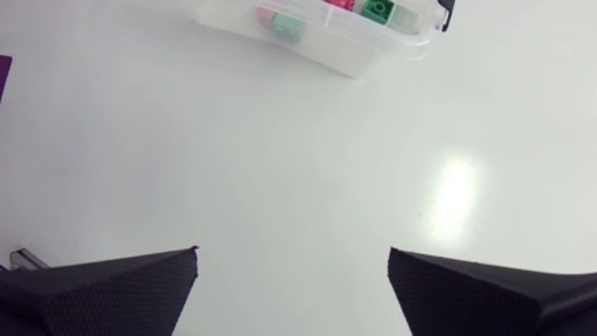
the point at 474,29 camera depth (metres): 0.346
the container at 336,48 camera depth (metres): 0.284
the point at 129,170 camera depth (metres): 0.360
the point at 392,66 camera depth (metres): 0.350
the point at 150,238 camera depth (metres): 0.359
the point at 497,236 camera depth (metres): 0.346
